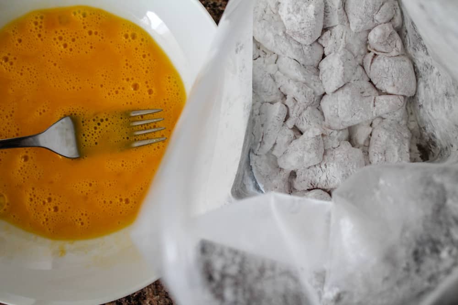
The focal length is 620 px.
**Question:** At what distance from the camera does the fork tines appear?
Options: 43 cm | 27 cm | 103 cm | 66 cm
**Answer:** 43 cm

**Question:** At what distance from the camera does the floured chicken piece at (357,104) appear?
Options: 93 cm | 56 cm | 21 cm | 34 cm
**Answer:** 34 cm

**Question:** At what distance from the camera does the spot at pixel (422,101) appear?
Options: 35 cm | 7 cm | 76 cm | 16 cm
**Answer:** 35 cm

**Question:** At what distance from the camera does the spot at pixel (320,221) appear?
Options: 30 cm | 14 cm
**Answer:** 30 cm

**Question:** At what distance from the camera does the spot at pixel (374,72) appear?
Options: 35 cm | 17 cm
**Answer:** 35 cm

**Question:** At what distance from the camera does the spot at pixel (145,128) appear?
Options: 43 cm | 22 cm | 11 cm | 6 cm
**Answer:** 43 cm

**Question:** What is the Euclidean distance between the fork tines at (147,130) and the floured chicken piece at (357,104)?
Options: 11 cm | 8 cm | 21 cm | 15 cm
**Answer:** 15 cm

